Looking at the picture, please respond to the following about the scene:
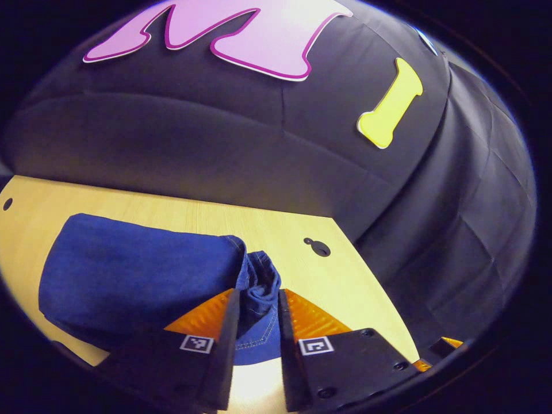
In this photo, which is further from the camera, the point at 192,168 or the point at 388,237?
the point at 388,237

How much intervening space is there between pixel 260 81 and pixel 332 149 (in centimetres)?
20.9

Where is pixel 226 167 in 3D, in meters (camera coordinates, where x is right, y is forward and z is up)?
(-0.087, 0.313, 0.082)

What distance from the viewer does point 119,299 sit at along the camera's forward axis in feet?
0.409

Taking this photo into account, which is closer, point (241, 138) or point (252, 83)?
point (252, 83)

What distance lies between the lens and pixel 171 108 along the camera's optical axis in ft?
0.625

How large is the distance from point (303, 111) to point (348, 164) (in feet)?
0.629

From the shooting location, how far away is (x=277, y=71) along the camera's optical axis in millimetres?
179

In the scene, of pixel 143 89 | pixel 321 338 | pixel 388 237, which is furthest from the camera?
pixel 388 237

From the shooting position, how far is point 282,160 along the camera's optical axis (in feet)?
1.101

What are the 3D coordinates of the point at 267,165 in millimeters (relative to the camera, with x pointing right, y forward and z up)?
(-16, 337, 88)

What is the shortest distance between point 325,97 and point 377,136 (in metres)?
0.178

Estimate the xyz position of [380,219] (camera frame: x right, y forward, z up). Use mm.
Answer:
(425, 656, -57)

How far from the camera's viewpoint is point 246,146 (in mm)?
289

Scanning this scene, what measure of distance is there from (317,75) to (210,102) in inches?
6.73

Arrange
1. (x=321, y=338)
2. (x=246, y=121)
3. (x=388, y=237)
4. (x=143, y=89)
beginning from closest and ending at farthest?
(x=321, y=338) → (x=143, y=89) → (x=246, y=121) → (x=388, y=237)

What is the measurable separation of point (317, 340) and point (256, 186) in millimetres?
335

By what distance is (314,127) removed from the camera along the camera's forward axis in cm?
29.1

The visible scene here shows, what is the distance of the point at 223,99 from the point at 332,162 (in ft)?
0.858

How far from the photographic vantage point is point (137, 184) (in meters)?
0.274

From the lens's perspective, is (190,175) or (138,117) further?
(190,175)

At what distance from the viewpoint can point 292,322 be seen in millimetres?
88

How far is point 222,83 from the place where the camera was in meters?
0.186
